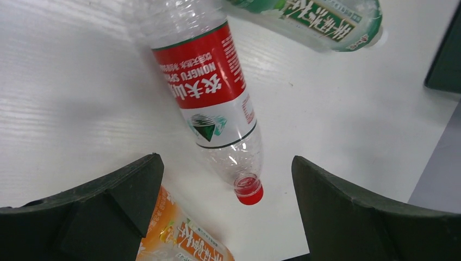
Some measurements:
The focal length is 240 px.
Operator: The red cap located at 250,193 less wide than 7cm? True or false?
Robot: True.
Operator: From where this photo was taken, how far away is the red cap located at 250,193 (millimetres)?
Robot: Around 262mm.
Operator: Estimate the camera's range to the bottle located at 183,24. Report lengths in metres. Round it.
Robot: Around 0.15m.
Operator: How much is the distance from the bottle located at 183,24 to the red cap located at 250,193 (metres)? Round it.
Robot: Around 0.18m.
